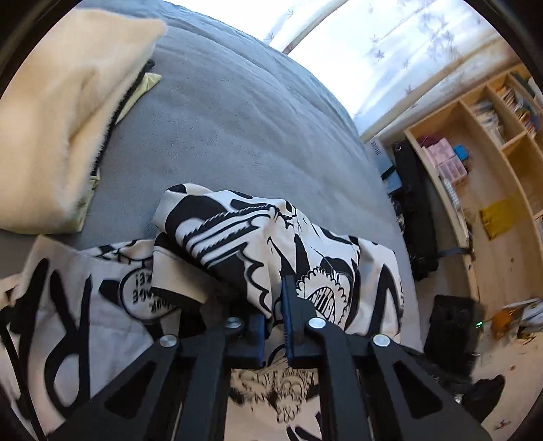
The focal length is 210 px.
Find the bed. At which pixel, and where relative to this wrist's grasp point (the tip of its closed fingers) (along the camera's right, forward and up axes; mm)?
[221,119], offset (-71, 132, 193)

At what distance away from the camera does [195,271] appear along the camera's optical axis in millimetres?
109

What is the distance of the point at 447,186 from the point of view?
75.5cm

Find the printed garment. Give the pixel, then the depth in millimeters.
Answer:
(238, 237), 105 millimeters

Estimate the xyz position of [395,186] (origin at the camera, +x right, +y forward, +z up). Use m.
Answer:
(0.716, 1.018, 0.245)

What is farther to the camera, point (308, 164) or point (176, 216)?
point (308, 164)

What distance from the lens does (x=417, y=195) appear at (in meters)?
0.888

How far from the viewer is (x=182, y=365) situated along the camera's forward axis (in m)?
0.059

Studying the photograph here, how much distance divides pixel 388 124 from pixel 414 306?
3.411 ft

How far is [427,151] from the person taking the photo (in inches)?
36.27

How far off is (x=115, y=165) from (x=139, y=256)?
101 mm

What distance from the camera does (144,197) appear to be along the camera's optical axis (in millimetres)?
161

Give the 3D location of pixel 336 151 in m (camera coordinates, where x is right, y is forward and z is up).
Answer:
(0.180, 0.520, 0.213)

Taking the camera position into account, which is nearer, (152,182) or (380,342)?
(380,342)

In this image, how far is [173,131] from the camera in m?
0.204

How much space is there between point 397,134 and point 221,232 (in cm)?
138.7

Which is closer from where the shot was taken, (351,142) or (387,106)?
(351,142)

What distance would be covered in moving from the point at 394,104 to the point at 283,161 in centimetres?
102.7

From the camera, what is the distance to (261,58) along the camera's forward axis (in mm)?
490
